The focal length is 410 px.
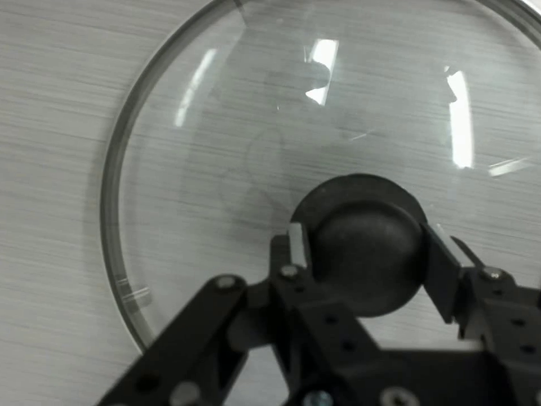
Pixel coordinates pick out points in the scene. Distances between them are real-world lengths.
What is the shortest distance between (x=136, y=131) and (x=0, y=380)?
0.19 m

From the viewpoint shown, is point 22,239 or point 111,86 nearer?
point 111,86

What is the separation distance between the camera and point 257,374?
25.4 cm

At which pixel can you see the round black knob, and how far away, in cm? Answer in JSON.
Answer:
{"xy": [368, 264], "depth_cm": 15.3}

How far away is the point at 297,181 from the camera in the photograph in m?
0.22

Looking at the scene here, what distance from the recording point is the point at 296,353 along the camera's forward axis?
10.6 cm

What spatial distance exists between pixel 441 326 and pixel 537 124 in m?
0.12

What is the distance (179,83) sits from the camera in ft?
0.71

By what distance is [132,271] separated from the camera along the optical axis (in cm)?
24.8

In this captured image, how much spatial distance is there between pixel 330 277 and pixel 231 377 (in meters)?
0.06

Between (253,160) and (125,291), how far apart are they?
4.23 inches

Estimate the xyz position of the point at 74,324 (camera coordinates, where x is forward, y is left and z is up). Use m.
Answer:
(0.261, 0.121, -0.075)

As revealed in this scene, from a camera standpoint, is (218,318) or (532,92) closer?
(218,318)

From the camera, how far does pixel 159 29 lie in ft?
0.69

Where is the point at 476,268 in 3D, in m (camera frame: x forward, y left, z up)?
(0.128, -0.065, -0.021)

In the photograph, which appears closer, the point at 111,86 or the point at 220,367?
the point at 220,367

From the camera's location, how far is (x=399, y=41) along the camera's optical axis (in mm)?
197

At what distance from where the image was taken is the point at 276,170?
222 millimetres
